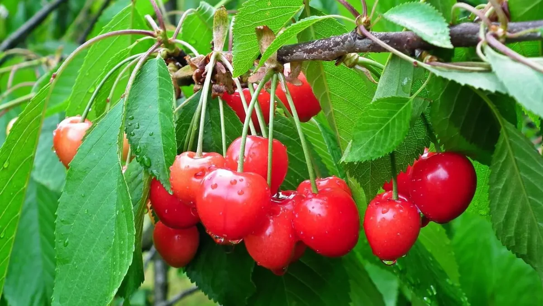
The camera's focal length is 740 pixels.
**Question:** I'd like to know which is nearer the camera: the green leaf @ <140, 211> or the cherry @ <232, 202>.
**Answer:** the cherry

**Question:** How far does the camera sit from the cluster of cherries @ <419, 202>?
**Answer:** 8.6 in

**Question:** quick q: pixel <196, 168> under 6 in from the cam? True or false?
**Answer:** false

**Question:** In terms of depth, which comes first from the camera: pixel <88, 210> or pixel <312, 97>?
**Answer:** pixel <88, 210>

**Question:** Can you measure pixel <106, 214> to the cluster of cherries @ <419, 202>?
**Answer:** 3.8 in

